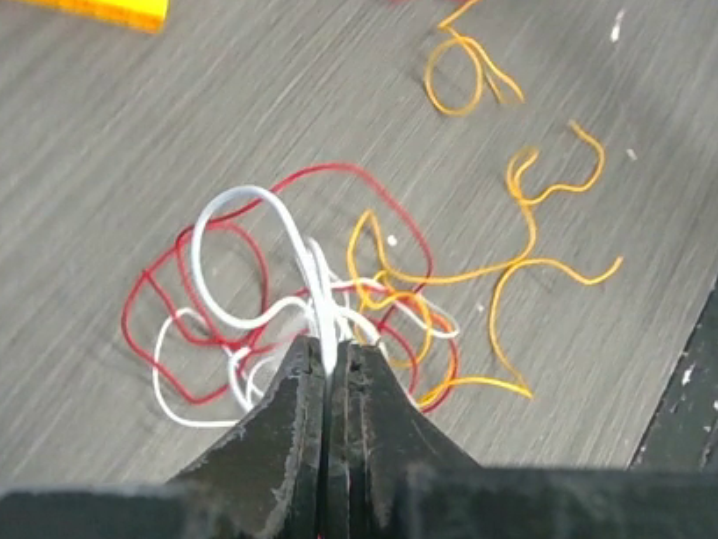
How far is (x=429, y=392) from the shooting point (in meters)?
0.392

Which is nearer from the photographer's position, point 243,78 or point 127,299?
point 127,299

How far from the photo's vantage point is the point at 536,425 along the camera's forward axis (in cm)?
41.6

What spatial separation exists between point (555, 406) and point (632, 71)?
0.233 metres

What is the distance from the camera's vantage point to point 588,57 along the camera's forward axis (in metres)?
0.487

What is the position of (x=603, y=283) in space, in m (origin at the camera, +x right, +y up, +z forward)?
(0.146, -0.008, 0.455)

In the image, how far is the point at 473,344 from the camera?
40.9 cm

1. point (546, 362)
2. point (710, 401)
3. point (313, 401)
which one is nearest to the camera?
point (313, 401)

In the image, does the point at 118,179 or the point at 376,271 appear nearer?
the point at 118,179

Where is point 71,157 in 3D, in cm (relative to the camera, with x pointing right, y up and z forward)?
(-13.1, 5.1, 34.2)

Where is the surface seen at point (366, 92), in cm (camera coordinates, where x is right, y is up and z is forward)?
(0.4, 9.7, 41.2)

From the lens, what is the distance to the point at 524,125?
453 mm

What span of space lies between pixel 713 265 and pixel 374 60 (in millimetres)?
262

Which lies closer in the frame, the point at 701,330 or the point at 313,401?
the point at 313,401

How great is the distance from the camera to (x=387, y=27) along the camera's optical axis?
0.426m

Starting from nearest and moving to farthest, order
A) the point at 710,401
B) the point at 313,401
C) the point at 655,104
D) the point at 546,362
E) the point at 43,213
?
the point at 313,401 < the point at 43,213 < the point at 546,362 < the point at 710,401 < the point at 655,104

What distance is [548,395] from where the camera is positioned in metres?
0.424

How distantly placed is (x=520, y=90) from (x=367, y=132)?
0.111m

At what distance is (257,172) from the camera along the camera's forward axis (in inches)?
14.88

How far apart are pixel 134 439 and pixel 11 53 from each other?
0.183m

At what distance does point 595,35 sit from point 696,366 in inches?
8.67

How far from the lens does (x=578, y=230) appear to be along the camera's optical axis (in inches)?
17.91
